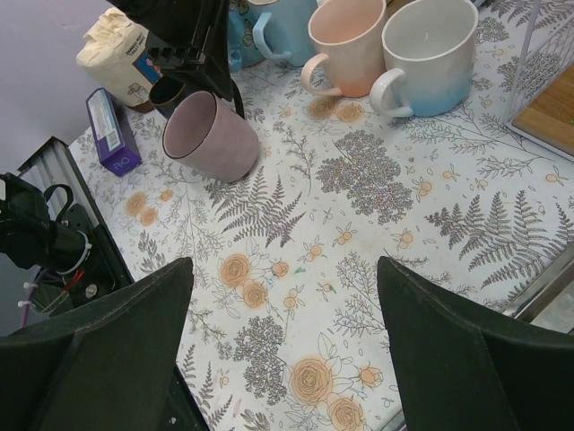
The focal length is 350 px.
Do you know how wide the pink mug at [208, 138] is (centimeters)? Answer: 8.1 centimeters
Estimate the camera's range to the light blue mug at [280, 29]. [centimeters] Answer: 43.9 centimeters
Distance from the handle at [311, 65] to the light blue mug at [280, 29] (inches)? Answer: 3.7 inches
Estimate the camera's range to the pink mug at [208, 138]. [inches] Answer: 15.4 inches
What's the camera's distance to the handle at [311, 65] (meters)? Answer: 0.386 meters
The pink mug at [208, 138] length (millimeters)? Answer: 116 millimeters
